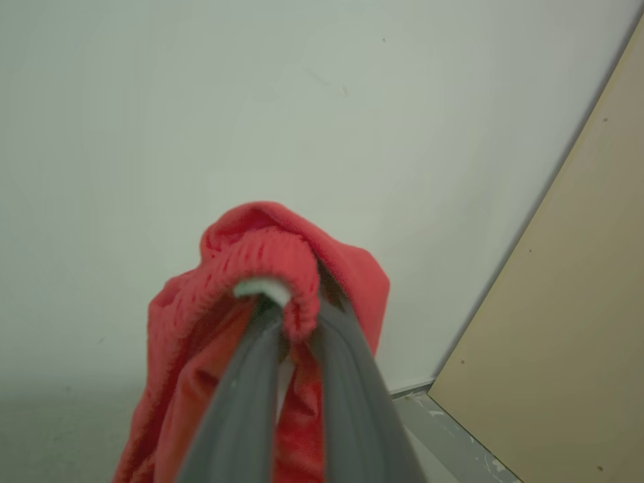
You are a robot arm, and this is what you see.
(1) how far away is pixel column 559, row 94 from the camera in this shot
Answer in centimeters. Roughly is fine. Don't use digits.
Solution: Ninety-five centimetres.
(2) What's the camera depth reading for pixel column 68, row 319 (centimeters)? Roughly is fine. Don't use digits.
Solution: Forty-three centimetres.
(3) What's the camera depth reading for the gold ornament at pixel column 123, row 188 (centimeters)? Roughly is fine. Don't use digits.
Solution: No gold ornament in this image.
